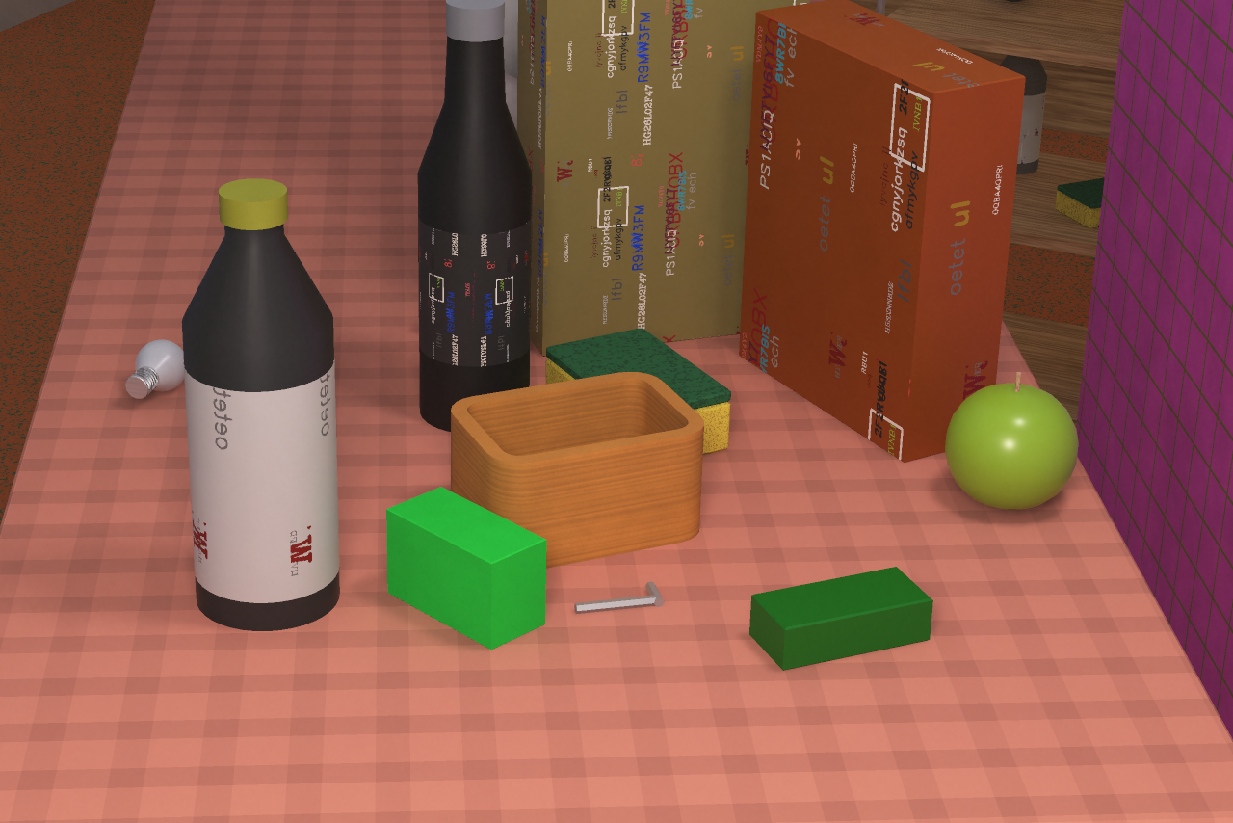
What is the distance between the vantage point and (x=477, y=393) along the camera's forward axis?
53.53 inches

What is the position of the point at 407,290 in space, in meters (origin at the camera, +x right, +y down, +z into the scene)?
(-0.127, -0.074, 1.549)

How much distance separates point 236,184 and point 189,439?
12.1 centimetres

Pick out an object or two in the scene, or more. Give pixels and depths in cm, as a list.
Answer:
- block (466, 567): 116.0 cm
- bulb (156, 369): 138.8 cm

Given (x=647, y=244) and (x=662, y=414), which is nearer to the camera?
(x=662, y=414)

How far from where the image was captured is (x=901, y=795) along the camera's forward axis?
1067 millimetres

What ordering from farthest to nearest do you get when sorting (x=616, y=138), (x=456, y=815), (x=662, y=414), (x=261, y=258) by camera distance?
(x=616, y=138) → (x=662, y=414) → (x=261, y=258) → (x=456, y=815)

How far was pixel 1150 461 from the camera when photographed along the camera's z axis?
228.6cm

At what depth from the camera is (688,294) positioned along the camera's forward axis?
4.849ft

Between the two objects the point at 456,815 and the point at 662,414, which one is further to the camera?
the point at 662,414

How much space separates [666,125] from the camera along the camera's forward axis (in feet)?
4.686

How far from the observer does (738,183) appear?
4.784ft

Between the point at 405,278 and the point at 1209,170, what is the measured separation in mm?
835

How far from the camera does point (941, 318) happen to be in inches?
52.16

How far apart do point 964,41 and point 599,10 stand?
1.678m

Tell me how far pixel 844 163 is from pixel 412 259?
356 mm

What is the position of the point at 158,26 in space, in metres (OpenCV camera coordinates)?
(-0.365, -0.307, 2.029)

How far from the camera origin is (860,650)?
1.168 meters
